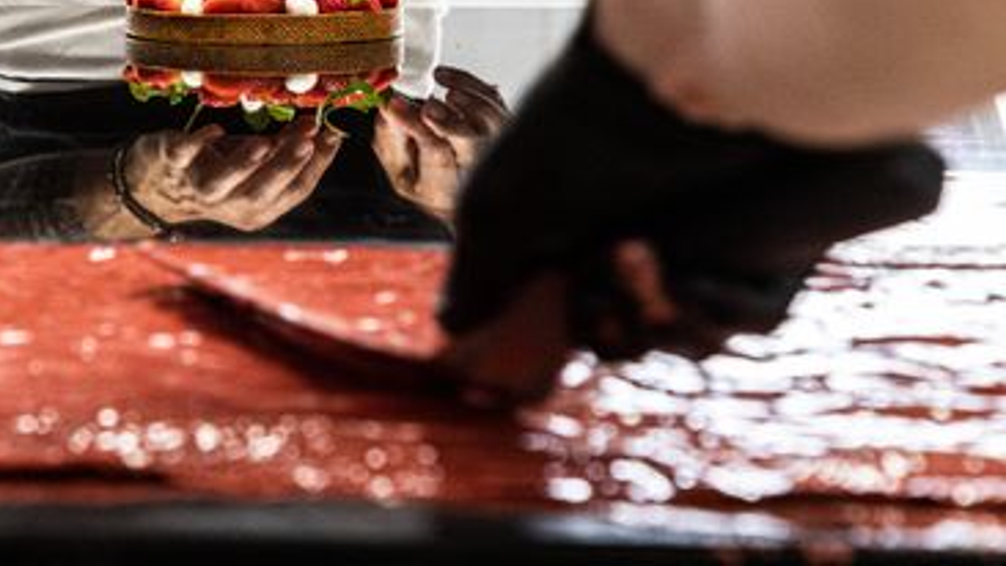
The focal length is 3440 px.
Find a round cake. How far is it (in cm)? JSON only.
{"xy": [262, 1], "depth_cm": 211.0}
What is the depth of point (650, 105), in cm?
129.1
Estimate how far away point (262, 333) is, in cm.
146.4
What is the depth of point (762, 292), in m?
1.335
